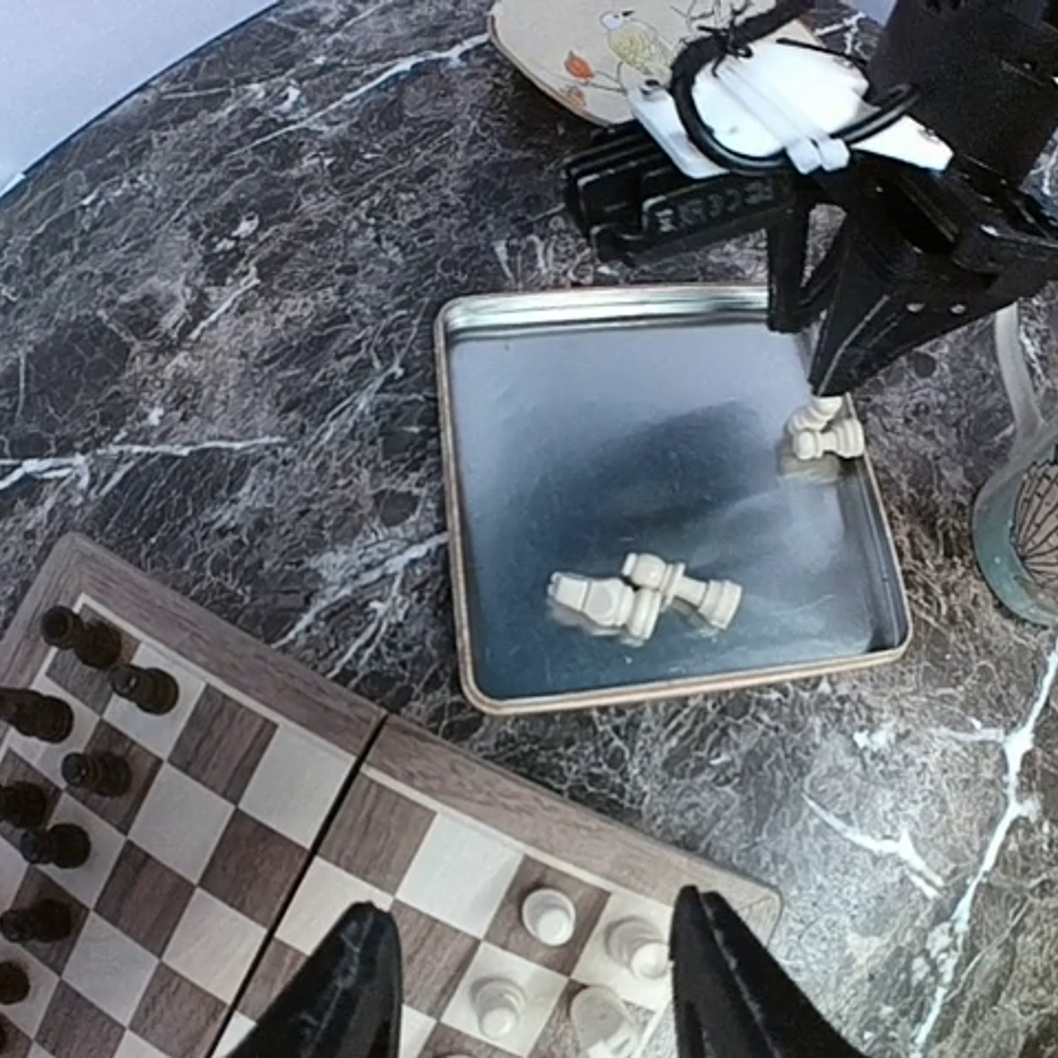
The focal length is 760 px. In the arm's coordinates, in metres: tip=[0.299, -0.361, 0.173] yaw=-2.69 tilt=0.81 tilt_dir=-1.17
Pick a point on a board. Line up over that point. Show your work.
Board: at (281, 805)
Spot straight below the gripper: (513, 873)
Gap right in the image ≈ -0.074 m
Gap up in the image ≈ 0.020 m
Image right, in the arm's axes = (cos(yaw), sin(yaw)) = (cos(-2.69), sin(-2.69)) = (-0.900, -0.436)
Image up, in the arm's axes = (-sin(yaw), cos(yaw)) = (0.436, -0.900)
Move = gap right × image right + gap up × image up = -0.074 × (-0.900, -0.436) + 0.020 × (0.436, -0.900) = (0.075, 0.014) m
Goal = tip + move = (0.299, -0.361) + (0.075, 0.014) = (0.374, -0.347) m
Length of the move = √(0.075² + 0.014²) = 0.076 m
Lined up before moving (within 0.02 m)? 0.076 ≥ 0.02, so no
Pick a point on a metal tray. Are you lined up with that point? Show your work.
Metal tray: at (613, 419)
Spot straight below the gripper: (513, 873)
Gap right in the image ≈ 0.042 m
Gap up in the image ≈ 0.170 m
Image right, in the arm's axes = (cos(yaw), sin(yaw)) = (cos(-2.69), sin(-2.69)) = (-0.900, -0.436)
Image up, in the arm's axes = (-sin(yaw), cos(yaw)) = (0.436, -0.900)
Move = gap right × image right + gap up × image up = 0.042 × (-0.900, -0.436) + 0.170 × (0.436, -0.900) = (0.036, -0.171) m
Goal = tip + move = (0.299, -0.361) + (0.036, -0.171) = (0.335, -0.532) m
Length of the move = √(0.036² + (-0.171)²) = 0.175 m
Lined up (within 0.02 m)? 0.175 ≥ 0.02, so no
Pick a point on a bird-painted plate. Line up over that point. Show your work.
Bird-painted plate: at (585, 49)
Spot straight below the gripper: (513, 873)
Gap right in the image ≈ 0.045 m
Gap up in the image ≈ 0.416 m
Image right, in the arm's axes = (cos(yaw), sin(yaw)) = (cos(-2.69), sin(-2.69)) = (-0.900, -0.436)
Image up, in the arm's axes = (-sin(yaw), cos(yaw)) = (0.436, -0.900)
Move = gap right × image right + gap up × image up = 0.045 × (-0.900, -0.436) + 0.416 × (0.436, -0.900) = (0.141, -0.394) m
Goal = tip + move = (0.299, -0.361) + (0.141, -0.394) = (0.440, -0.755) m
Length of the move = √(0.141² + (-0.394)²) = 0.418 m
Lined up before moving (within 0.02 m)? 0.418 ≥ 0.02, so no
